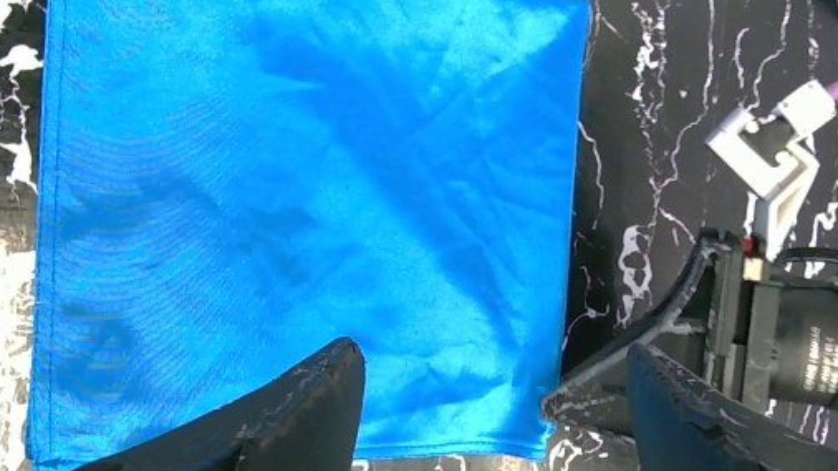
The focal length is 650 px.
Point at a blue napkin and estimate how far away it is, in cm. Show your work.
Pixel: (312, 118)
Edge pixels: (40, 169), (571, 192)
Span in pixels = sqrt((571 - 40)**2 + (192 - 169)**2) = 531 px
Real span ~ 24.2 cm
Depth = focal length * real span / span in pixels = 650 * 24.2 / 531 = 29.6 cm
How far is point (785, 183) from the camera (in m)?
0.28
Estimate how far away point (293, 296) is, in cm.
29.5
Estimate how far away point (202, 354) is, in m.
0.28
